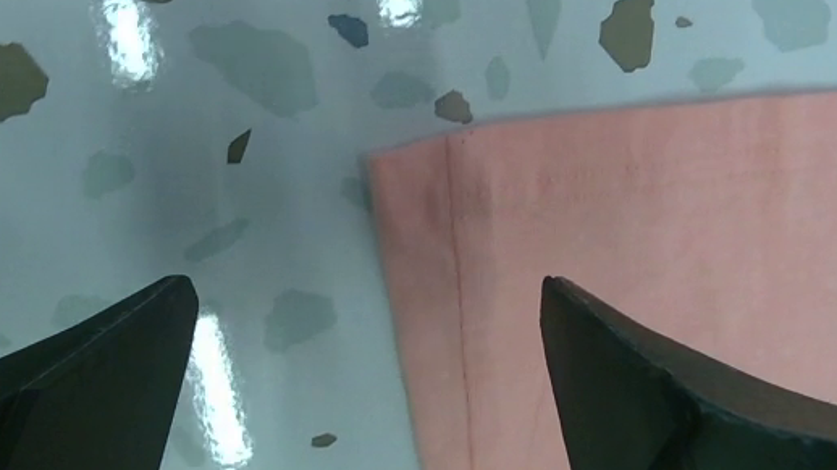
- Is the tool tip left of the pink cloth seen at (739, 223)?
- yes
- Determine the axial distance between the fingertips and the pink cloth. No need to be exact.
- 4 cm in the pointing direction.
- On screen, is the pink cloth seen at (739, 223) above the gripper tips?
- Yes.
